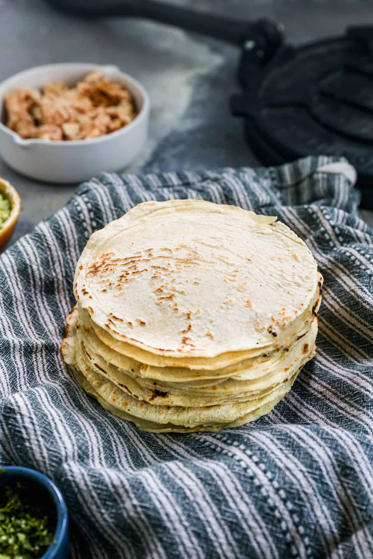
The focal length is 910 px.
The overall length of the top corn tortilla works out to 14.5 centimeters.
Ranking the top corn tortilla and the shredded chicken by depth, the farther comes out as the shredded chicken.
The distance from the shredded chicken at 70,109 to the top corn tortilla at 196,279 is 30.0 centimeters.
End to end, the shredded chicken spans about 10.9 centimeters.
